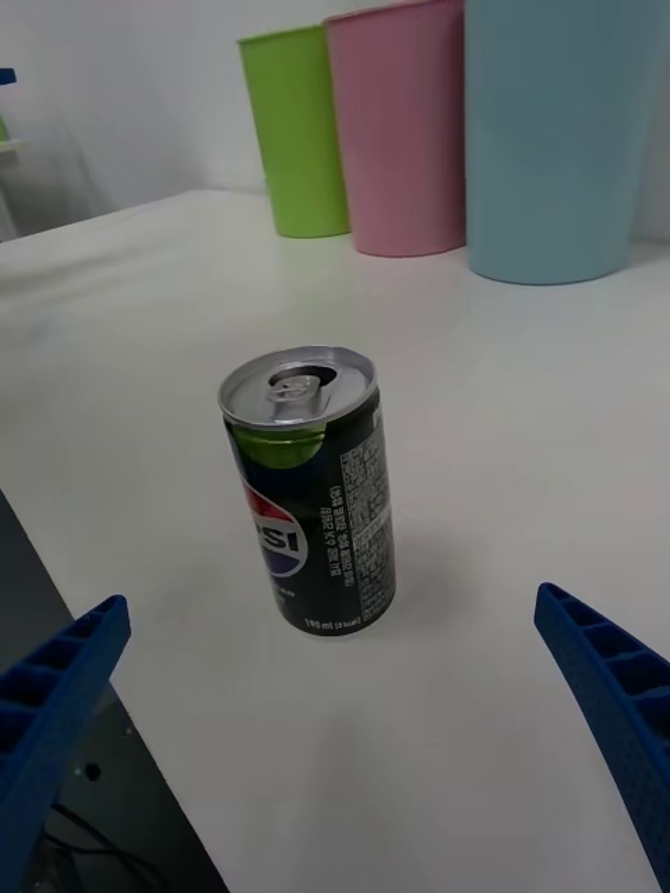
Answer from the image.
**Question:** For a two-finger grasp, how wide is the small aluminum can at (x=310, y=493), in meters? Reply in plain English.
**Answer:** The estimated width of the small aluminum can at (x=310, y=493) is 0.049 meters.

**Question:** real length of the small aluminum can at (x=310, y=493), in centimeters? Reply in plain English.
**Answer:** Based on the photo, the length of the small aluminum can at (x=310, y=493) is estimated at 11.2 centimeters.

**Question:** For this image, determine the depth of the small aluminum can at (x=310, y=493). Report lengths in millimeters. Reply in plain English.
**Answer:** In this image, the depth of the small aluminum can at (x=310, y=493) is roughly 172 millimeters.

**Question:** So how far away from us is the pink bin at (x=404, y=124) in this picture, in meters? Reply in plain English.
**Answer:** Looking through the camera, the pink bin at (x=404, y=124) is about 0.526 meters away.

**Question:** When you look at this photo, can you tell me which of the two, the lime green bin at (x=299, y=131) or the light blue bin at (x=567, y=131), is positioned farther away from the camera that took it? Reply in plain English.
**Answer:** In terms of distance to the camera, between the lime green bin at (x=299, y=131) and the light blue bin at (x=567, y=131) the larger belongs to the lime green bin.

